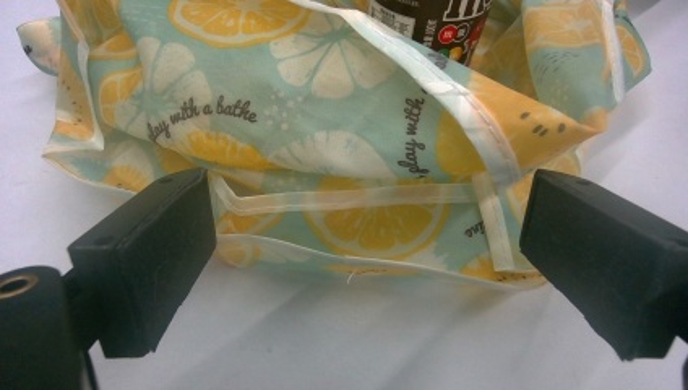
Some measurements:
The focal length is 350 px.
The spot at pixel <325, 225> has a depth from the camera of 4.9 in.
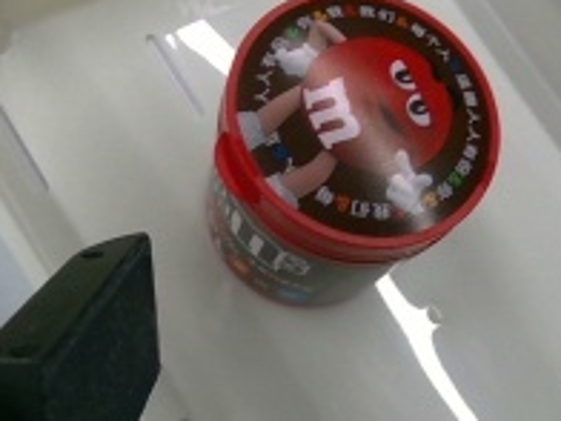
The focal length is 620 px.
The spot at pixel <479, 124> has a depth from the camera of 5.6 in.
